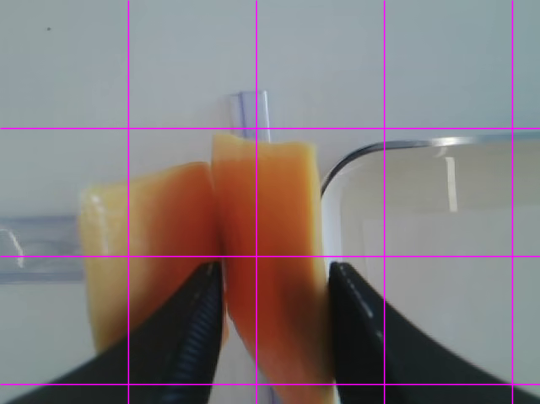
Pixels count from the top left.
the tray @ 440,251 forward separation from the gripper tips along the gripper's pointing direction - 5.5 centimetres
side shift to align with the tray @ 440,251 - right 7.3 centimetres
